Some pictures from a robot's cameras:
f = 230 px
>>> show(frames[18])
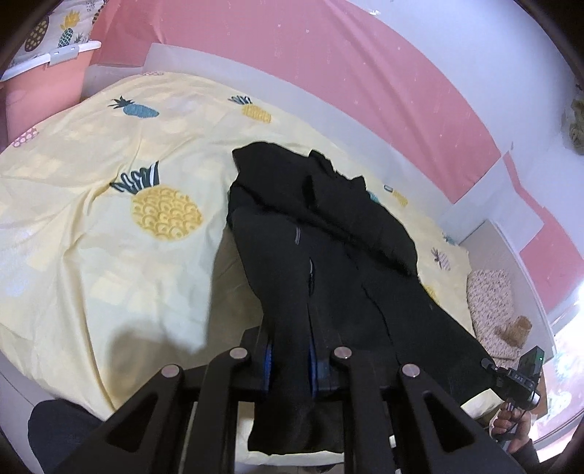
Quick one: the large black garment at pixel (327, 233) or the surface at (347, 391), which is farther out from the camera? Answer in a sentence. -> In terms of distance to the camera, between the surface at (347, 391) and the large black garment at pixel (327, 233) the larger belongs to the large black garment at pixel (327, 233).
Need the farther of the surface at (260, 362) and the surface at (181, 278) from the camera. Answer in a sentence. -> Depth comparison of the surface at (260, 362) and the surface at (181, 278): the farther is the surface at (181, 278).
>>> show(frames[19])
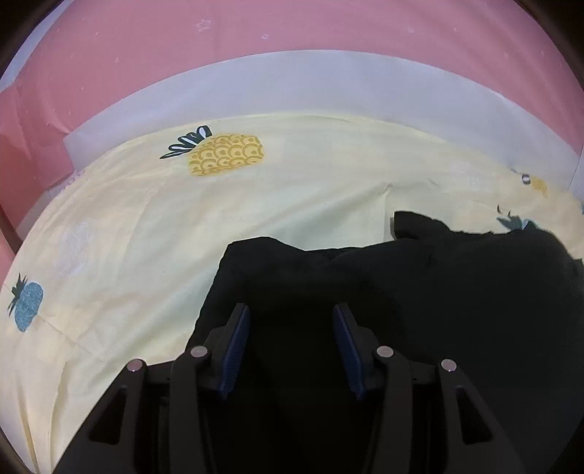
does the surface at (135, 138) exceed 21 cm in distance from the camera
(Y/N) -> Y
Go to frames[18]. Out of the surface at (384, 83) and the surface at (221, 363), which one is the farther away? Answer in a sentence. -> Measured from the camera, the farther of the surface at (384, 83) and the surface at (221, 363) is the surface at (384, 83).
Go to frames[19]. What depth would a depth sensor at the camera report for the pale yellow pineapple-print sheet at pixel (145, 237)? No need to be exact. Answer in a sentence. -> The pale yellow pineapple-print sheet at pixel (145, 237) is at a depth of 21 cm.
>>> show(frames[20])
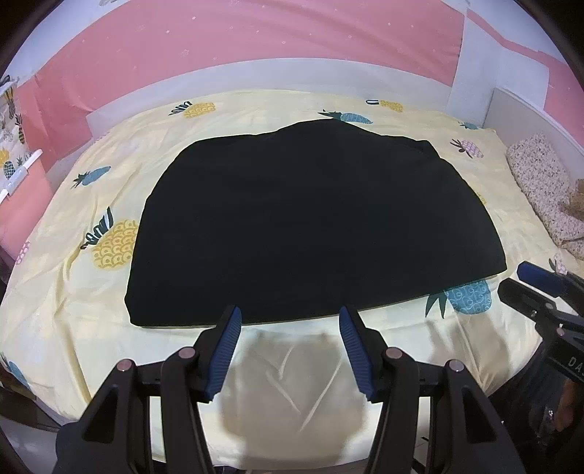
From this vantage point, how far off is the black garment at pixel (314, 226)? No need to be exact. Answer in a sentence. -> The camera is separated from the black garment at pixel (314, 226) by 26 cm.
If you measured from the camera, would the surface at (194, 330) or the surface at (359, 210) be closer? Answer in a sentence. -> Of the surface at (194, 330) and the surface at (359, 210), nearest the camera position is the surface at (194, 330).
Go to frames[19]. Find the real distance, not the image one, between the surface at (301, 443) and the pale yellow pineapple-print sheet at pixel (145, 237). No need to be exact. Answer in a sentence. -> distance from the surface at (301, 443) to the pale yellow pineapple-print sheet at pixel (145, 237) is roughly 24 cm
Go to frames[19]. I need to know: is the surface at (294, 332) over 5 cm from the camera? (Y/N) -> Y
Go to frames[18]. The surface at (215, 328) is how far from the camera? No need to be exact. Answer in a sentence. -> The camera sees the surface at (215, 328) at a depth of 24 cm.
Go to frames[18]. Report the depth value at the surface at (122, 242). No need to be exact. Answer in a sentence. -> By my estimate, the surface at (122, 242) is 23 cm from the camera.
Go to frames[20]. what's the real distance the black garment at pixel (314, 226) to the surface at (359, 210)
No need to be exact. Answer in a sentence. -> Between the black garment at pixel (314, 226) and the surface at (359, 210), the distance is 6 cm.
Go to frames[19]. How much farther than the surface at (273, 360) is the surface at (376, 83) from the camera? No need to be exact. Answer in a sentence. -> The surface at (376, 83) is farther from the camera than the surface at (273, 360) by 18 cm.
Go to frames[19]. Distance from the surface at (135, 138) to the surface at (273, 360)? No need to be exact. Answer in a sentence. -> As the crow flies, the surface at (273, 360) to the surface at (135, 138) is 54 cm.
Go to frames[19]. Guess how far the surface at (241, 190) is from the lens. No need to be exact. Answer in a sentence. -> Looking through the camera, the surface at (241, 190) is about 24 cm away.
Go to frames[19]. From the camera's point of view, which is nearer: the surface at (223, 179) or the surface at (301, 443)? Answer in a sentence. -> When the surface at (223, 179) and the surface at (301, 443) are compared by distance to the camera, the closer is the surface at (301, 443).
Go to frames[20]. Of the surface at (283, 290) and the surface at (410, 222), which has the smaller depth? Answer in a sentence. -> Weighing the surface at (283, 290) against the surface at (410, 222) for camera distance, the nearer is the surface at (283, 290).
